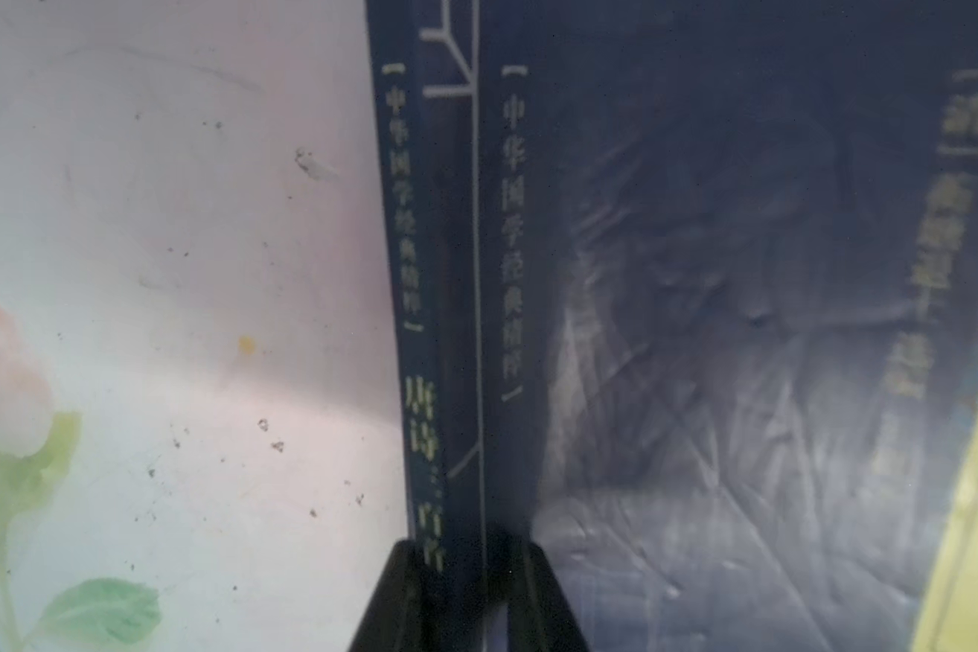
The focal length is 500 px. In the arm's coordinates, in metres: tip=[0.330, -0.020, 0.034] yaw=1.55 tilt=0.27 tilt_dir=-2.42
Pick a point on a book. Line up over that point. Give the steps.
Book: at (726, 158)
Where the gripper would land: (459, 546)
Offset right in the image ≈ 0.042 m
Offset up in the image ≈ 0.068 m
Image right, in the arm's axes = (cos(yaw), sin(yaw)) = (cos(1.55), sin(1.55)) = (0.021, 1.000)
Image up, in the arm's axes = (-sin(yaw), cos(yaw)) = (-1.000, 0.021)
Move = offset right × image right + offset up × image up = 0.042 × (0.021, 1.000) + 0.068 × (-1.000, 0.021) = (-0.067, 0.043) m
Target = tip + move = (0.330, -0.020) + (-0.067, 0.043) = (0.263, 0.023) m
Distance to move = √((-0.067)² + 0.043²) = 0.080 m
Lined up to begin with (within 0.02 m)? 0.080 ≥ 0.02, so no
